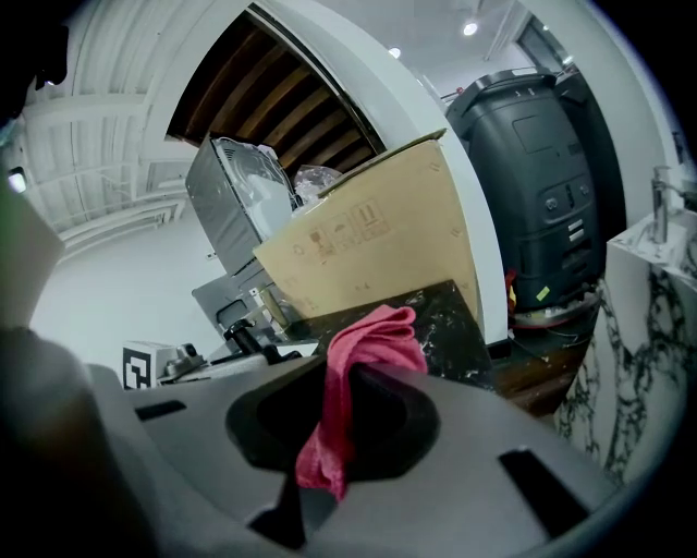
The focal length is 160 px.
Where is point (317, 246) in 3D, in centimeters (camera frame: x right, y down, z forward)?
(-4.8, -7.0, 36.2)

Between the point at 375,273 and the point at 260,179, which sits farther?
the point at 260,179

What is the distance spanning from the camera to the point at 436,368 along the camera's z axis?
0.518 feet

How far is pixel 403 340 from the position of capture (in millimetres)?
106

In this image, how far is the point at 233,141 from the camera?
76.2 cm

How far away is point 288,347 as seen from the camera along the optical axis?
1.324ft

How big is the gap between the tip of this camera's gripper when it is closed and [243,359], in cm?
10.6

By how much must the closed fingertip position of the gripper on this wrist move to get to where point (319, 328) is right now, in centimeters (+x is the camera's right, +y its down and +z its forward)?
(-4.4, 7.7, 30.8)

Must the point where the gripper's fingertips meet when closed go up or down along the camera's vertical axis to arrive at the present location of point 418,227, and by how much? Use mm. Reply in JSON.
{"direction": "up", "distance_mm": 147}

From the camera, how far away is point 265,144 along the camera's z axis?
101.7 centimetres

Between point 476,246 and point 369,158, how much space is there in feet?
6.07

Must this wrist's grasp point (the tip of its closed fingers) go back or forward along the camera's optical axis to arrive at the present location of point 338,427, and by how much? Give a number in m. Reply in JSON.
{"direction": "back", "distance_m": 0.018}

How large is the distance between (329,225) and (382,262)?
0.436ft

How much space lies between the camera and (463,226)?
0.851 feet

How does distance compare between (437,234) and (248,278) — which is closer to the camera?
(437,234)

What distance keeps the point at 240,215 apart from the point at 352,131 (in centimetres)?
155.8

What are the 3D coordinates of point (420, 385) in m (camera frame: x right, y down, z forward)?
(0.038, 0.049, 0.064)

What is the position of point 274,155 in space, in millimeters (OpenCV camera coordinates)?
(-505, -969, 1075)

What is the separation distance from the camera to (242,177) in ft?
2.56

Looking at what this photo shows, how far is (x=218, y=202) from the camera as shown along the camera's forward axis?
79.5cm

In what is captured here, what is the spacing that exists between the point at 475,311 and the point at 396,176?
0.37 meters

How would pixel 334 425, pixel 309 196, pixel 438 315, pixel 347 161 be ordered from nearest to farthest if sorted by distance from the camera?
pixel 334 425
pixel 438 315
pixel 309 196
pixel 347 161

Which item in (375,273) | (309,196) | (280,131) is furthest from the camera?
(280,131)

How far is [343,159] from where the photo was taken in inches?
70.60

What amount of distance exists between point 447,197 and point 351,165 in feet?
6.60

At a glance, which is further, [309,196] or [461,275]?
[309,196]

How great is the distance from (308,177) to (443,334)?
0.52 m
